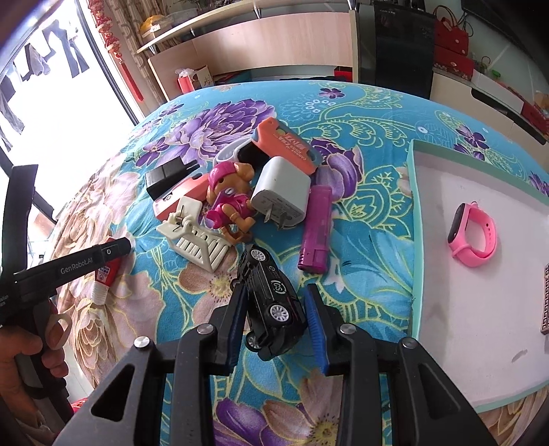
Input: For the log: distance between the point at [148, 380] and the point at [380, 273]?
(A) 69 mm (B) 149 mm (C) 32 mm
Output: B
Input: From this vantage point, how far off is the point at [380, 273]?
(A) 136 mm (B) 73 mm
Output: A
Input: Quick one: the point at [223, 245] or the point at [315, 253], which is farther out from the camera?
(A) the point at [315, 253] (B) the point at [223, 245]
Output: B
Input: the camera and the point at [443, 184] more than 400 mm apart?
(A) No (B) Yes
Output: A
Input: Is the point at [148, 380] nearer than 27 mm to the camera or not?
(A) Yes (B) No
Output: B
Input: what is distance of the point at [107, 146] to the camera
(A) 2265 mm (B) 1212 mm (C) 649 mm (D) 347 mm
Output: B
